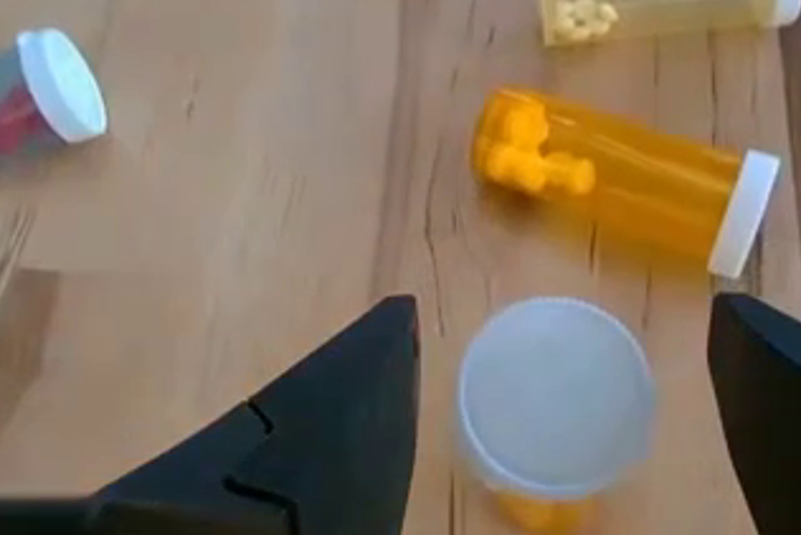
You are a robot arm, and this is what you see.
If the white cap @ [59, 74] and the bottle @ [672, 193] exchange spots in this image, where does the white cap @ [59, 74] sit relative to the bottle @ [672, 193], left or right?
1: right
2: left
1: right
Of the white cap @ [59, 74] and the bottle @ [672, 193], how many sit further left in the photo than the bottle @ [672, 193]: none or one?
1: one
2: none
1: one
